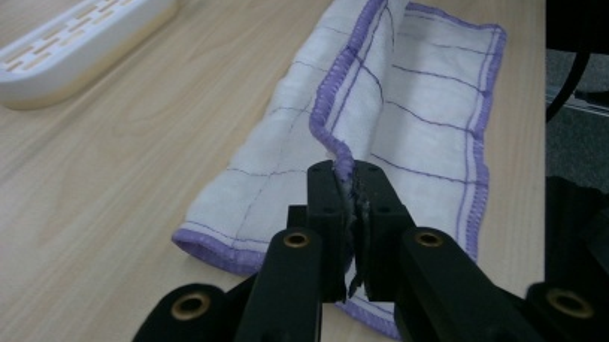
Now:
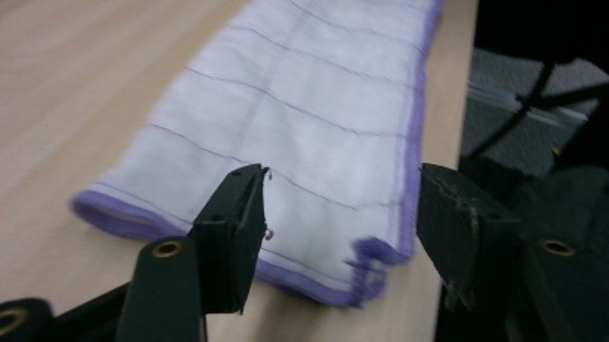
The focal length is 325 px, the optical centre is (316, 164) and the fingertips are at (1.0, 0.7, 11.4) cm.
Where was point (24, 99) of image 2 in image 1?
[146, 159]
